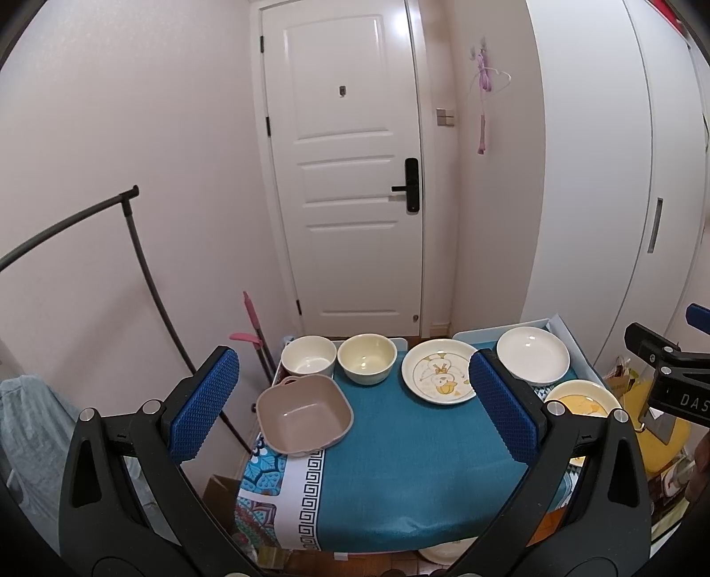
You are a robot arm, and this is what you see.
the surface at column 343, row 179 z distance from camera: 1326 millimeters
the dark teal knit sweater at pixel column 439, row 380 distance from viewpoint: not in this picture
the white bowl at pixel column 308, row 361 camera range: 590 millimeters
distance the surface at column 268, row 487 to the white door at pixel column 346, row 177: 1326 millimeters
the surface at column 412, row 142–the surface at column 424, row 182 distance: 221 millimeters
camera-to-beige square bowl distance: 480 millimeters
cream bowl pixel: column 367, row 357
